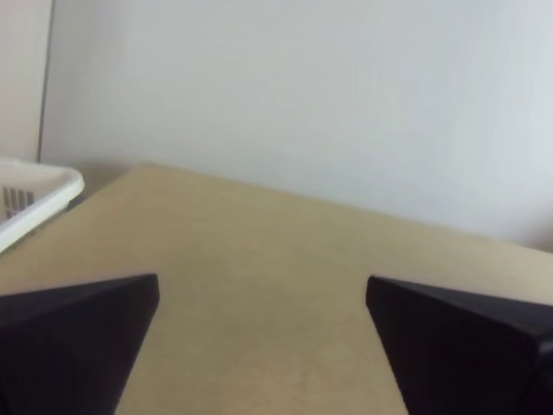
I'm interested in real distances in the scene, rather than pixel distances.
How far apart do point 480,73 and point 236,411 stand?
670 mm

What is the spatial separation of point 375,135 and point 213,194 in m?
0.33

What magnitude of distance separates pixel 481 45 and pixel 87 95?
81.8 centimetres

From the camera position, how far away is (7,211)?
0.46 meters

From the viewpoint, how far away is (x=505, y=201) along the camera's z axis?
2.161ft

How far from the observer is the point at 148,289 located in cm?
9.7

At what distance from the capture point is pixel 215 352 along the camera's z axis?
0.25 m

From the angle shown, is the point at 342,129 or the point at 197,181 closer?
the point at 197,181

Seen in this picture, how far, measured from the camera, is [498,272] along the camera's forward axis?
44.4cm

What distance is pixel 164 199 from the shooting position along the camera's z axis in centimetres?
45.4

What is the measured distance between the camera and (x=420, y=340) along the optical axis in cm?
7.6

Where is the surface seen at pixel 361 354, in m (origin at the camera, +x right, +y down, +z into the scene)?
(0.071, 0.122, 0.271)

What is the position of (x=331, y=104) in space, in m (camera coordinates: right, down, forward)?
(0.102, -0.186, 0.626)

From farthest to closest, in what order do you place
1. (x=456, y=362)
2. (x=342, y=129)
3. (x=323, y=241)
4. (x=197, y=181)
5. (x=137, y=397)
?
(x=342, y=129), (x=197, y=181), (x=323, y=241), (x=137, y=397), (x=456, y=362)

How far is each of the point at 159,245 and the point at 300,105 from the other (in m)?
0.39

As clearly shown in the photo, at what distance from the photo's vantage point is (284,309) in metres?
0.31

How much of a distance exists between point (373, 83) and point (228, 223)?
37.8cm

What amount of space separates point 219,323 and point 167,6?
590 millimetres

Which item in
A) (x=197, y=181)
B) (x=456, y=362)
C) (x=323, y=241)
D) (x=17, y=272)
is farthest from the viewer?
(x=197, y=181)

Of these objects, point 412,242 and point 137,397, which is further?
point 412,242

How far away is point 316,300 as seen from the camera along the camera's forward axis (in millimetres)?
328

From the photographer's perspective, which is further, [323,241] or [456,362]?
[323,241]

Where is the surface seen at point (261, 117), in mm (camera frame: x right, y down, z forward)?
(-27, -168, 650)
